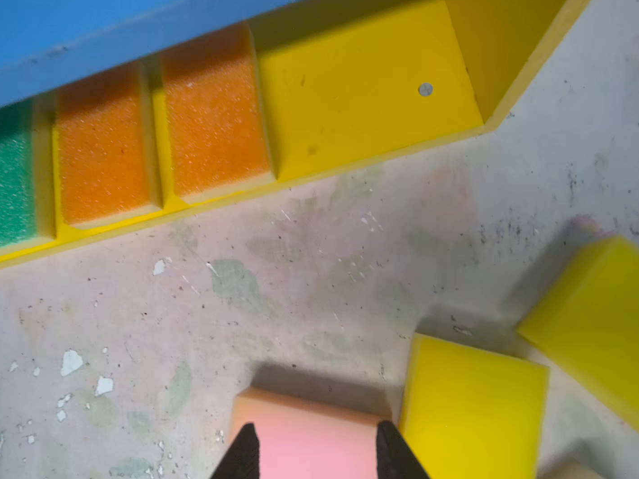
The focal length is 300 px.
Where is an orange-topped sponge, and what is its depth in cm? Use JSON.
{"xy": [217, 137], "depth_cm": 21.3}
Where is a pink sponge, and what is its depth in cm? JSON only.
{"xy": [316, 466], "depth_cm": 17.9}
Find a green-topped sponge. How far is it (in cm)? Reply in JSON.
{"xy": [4, 178], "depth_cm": 23.7}
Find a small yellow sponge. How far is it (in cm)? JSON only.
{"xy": [475, 394], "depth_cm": 17.3}
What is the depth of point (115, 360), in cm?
24.0
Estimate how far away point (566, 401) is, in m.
0.190
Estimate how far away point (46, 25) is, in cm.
10.3
